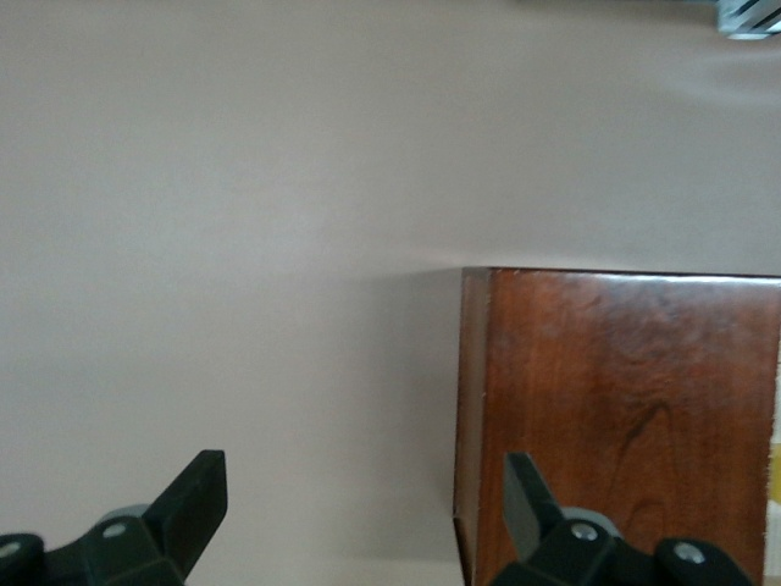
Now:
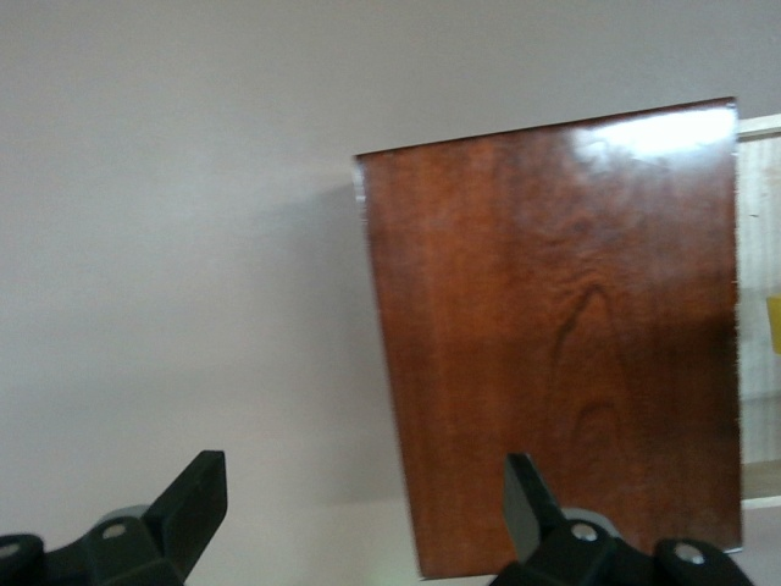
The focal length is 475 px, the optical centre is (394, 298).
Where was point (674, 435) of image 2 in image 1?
[710, 538]
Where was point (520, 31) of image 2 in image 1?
[598, 174]
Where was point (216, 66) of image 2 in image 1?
[341, 153]
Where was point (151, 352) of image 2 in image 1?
[223, 385]
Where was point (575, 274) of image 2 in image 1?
[647, 390]
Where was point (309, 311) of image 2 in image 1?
[377, 373]
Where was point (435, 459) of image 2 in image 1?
[506, 528]
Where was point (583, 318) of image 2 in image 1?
[649, 427]
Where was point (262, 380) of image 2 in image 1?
[321, 428]
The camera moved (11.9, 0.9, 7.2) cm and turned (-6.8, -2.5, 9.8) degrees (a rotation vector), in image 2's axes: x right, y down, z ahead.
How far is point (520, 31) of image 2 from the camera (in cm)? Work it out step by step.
Match in image 1: (598, 174)
Lens distortion: small
Without the rotation = (598, 174) rotated by (6.8, 2.5, -9.8) degrees = (602, 71)
Parallax in x = 602 - 520 = 82 px
Pixels from centre = 602 - 394 = 208 px
Depth = (focal length * move right - pixels from centre * move ahead) / parallax = (475 * 11.9 - 208 * 7.2) / 82 = (5652.5 - 1497.6) / 82 = 4154.9 / 82 = 50.7 cm
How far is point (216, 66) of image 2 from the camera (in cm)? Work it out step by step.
Match in image 1: (341, 153)
Lens distortion: small
Without the rotation = (341, 153) rotated by (6.8, 2.5, -9.8) degrees = (330, 100)
Parallax in x = 330 - 216 = 114 px
Pixels from centre = 330 - 394 = -64 px
Depth = (focal length * move right - pixels from centre * move ahead) / parallax = (475 * 11.9 - (-64) * 7.2) / 114 = (5652.5 - (-460.8)) / 114 = 6113.3 / 114 = 53.6 cm
